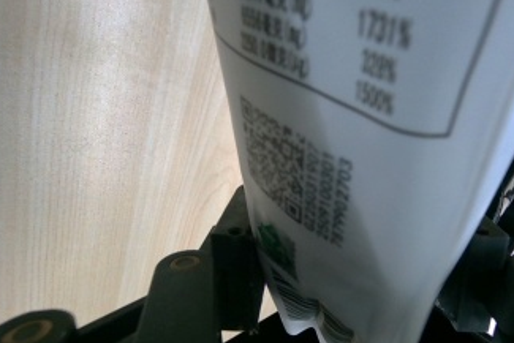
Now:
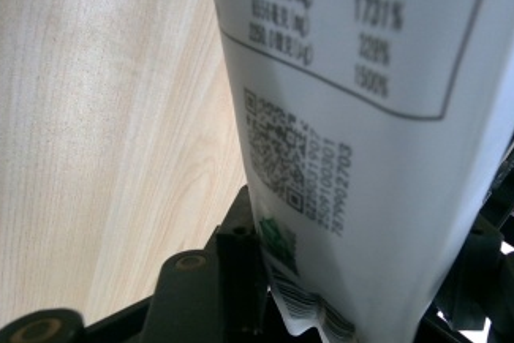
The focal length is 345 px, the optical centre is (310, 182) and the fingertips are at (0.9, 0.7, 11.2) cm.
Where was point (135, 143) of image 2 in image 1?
[154, 155]
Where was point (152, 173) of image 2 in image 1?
[172, 185]
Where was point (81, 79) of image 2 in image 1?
[98, 94]
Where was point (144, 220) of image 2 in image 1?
[167, 233]
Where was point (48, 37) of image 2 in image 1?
[64, 53]
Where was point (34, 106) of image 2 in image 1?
[54, 123]
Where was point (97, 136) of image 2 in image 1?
[116, 151]
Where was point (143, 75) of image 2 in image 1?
[159, 86]
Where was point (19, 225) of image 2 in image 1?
[45, 243]
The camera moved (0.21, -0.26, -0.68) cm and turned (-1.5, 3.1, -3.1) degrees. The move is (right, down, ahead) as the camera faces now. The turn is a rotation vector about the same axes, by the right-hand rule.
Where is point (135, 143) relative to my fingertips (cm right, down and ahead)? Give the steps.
In image 1: (154, 155)
Lens distortion: small
With the camera's turn undone = (154, 155) rotated by (1.5, -3.1, 3.1) degrees = (132, 136)
Parallax in y = 136 - 143 = -7 px, too small to triangulate
Depth by eye ≈ 20.3 cm
Right of the camera = (x - centre x) * depth / focal length = (135 - 310) * 20.3 / 345 = -10.3 cm
Down from the camera = (y - centre y) * depth / focal length = (143 - 182) * 20.3 / 345 = -2.3 cm
Offset = (right, down, depth) - fingertips = (-10.3, -2.3, 20.3) - (0.9, 0.7, 11.2) = (-11.2, -3.0, 9.1) cm
Would closing now pinch that exact spot? no
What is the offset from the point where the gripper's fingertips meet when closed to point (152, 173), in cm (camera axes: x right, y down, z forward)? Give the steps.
In image 1: (172, 185)
Lens distortion: small
With the camera's turn undone = (172, 185) rotated by (1.5, -3.1, 3.1) degrees = (150, 168)
Parallax in y = 168 - 173 = -5 px, too small to triangulate
Depth by eye ≈ 22.5 cm
Right of the camera = (x - centre x) * depth / focal length = (152 - 310) * 22.5 / 345 = -10.3 cm
Down from the camera = (y - centre y) * depth / focal length = (173 - 182) * 22.5 / 345 = -0.6 cm
Offset = (right, down, depth) - fingertips = (-10.3, -0.6, 22.5) - (0.9, 0.7, 11.2) = (-11.2, -1.3, 11.3) cm
Would closing now pinch that exact spot? no
